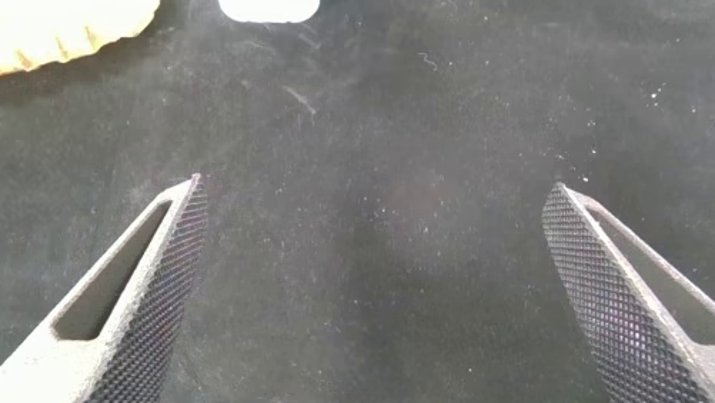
Tell me the distance between point [73, 260] and point [231, 315].
A) 132mm B) 74mm
Answer: B
Can you tell me which is farther away, point [231, 315] or point [173, 105]?
A) point [231, 315] B) point [173, 105]
Answer: B
What depth does the camera see point [64, 246] at?
A) 357mm B) 195mm C) 652mm
Answer: B
More than 390mm between the camera and point [273, 370]?
A) Yes B) No
Answer: B
i need the depth for point [97, 56]
A) 237mm B) 373mm C) 585mm D) 920mm
Answer: A
Tell me how far into the scene point [73, 260] sits, measured from the camera.
A) 398mm B) 193mm C) 93mm
Answer: B
Estimate the camera's range to point [313, 140].
A) 102mm B) 223mm
Answer: B
